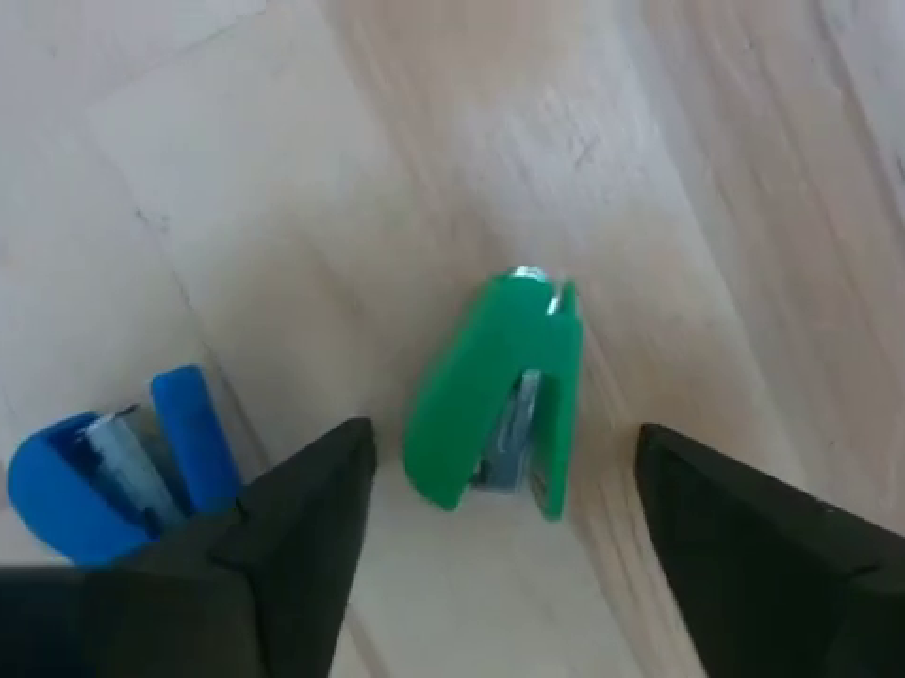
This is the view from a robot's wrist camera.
[request] Quick one: tapping the green stapler seen at x=500, y=394 to move it farther from the blue stapler seen at x=117, y=468. right or left side, as seen in the image? Format: JSON
[reply] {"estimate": "left"}
[request] Splitting the image down the middle, would the right piece hold more or less of the blue stapler seen at x=117, y=468 than the left piece? Format: JSON
[reply] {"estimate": "less"}
